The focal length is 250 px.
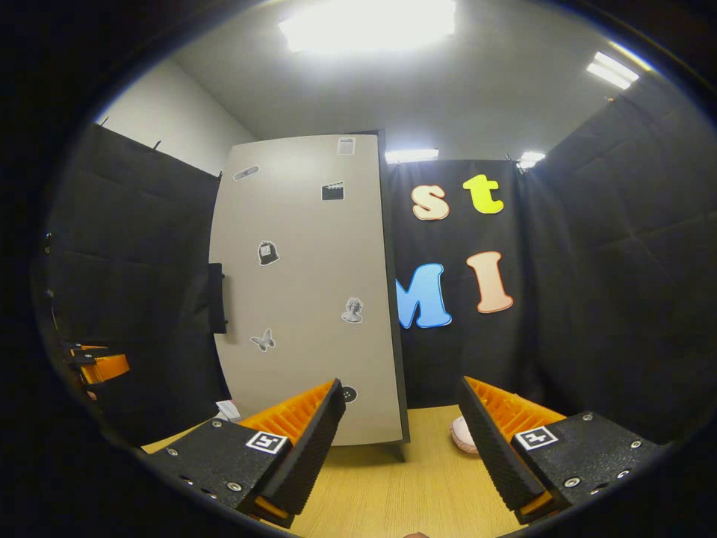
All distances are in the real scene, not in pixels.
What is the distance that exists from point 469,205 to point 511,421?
1172 mm

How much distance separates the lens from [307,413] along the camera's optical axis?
109mm

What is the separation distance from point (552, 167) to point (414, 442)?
138.3 cm

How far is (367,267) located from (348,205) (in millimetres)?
144

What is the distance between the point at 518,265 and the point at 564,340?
43.6 centimetres

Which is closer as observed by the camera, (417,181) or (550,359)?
(550,359)

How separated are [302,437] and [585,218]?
107.2 cm

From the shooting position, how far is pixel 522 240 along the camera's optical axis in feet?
3.005

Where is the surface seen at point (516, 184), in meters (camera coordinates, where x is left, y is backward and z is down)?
(-0.842, -1.016, -0.546)

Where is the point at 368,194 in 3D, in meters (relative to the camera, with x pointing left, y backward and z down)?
(-0.016, -0.457, -0.169)

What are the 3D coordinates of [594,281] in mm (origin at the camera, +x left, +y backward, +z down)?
(-831, -529, 44)

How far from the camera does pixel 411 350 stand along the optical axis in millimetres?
900

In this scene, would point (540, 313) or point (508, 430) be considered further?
point (540, 313)

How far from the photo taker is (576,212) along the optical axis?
0.626m

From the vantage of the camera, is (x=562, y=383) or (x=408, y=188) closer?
(x=562, y=383)

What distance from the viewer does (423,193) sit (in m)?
1.126

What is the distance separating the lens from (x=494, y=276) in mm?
904

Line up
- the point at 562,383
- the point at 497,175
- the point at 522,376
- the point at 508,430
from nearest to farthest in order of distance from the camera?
the point at 508,430
the point at 562,383
the point at 522,376
the point at 497,175

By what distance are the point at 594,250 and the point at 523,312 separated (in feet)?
1.440

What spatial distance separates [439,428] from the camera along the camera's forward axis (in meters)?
0.536

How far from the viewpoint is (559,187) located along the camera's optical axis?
72.1cm

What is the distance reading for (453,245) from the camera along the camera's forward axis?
39.18 inches

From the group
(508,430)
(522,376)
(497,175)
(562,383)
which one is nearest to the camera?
(508,430)
